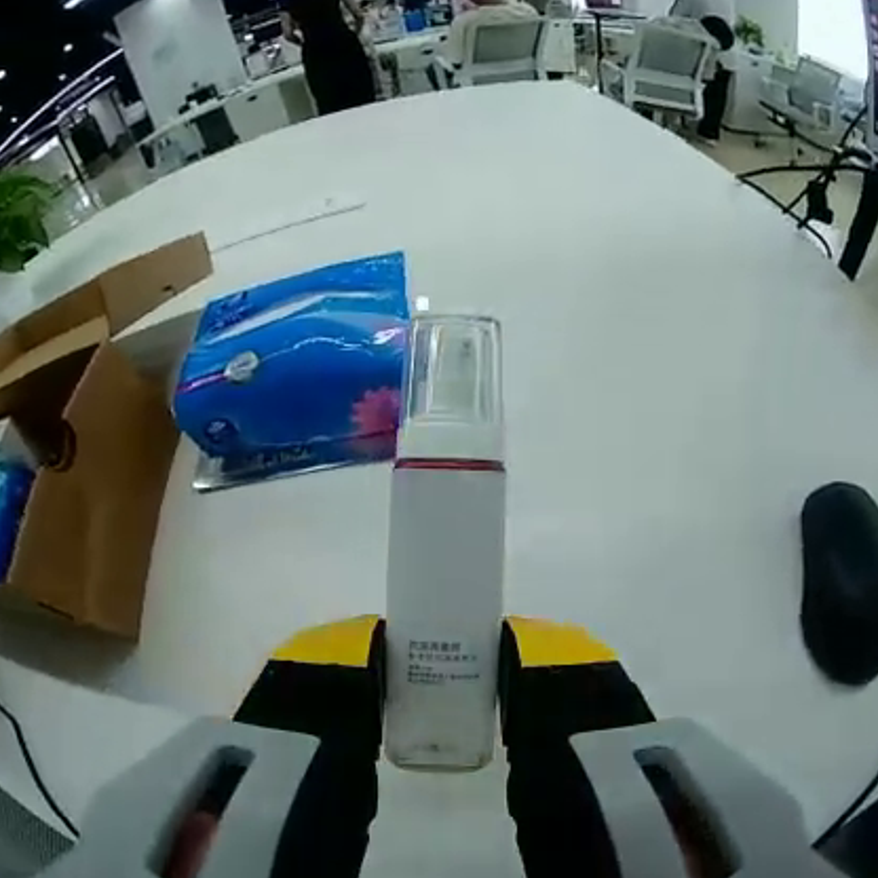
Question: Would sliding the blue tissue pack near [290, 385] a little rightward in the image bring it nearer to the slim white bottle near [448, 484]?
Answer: yes

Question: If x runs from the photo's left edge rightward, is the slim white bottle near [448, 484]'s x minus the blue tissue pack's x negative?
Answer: no

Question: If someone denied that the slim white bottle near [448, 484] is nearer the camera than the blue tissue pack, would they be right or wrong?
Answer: wrong

